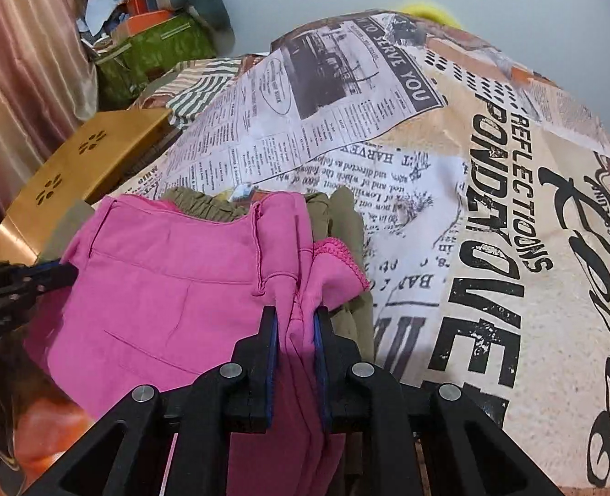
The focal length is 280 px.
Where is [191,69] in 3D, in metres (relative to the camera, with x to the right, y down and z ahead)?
(-0.311, -0.500, 0.631)

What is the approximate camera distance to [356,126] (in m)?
0.247

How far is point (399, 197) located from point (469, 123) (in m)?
0.113

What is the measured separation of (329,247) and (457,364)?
3.36 inches

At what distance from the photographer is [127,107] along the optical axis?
114.2cm

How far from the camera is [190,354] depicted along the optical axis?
133mm

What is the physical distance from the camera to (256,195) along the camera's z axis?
25.0 cm

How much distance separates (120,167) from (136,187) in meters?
0.150

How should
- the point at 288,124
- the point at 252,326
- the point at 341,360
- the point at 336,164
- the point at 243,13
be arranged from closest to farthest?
the point at 341,360 < the point at 252,326 < the point at 336,164 < the point at 288,124 < the point at 243,13

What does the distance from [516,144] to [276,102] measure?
0.851 feet

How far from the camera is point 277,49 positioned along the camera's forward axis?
13.27 inches

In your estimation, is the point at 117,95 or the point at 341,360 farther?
the point at 117,95

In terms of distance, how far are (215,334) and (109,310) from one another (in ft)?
0.272

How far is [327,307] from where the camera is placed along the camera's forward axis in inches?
4.86

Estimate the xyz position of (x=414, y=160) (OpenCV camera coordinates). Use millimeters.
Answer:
(95, -75, 223)

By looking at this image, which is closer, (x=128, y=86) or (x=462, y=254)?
(x=462, y=254)

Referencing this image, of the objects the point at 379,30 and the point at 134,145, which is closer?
the point at 379,30

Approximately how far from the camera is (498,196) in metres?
0.194

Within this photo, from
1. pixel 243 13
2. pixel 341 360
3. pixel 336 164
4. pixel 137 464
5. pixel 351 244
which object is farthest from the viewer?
pixel 243 13

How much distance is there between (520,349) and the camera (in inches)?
3.69

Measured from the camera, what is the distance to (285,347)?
11.3cm

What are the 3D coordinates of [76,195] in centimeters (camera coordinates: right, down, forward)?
(-36.8, -8.6, 34.1)

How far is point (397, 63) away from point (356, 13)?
0.183 metres
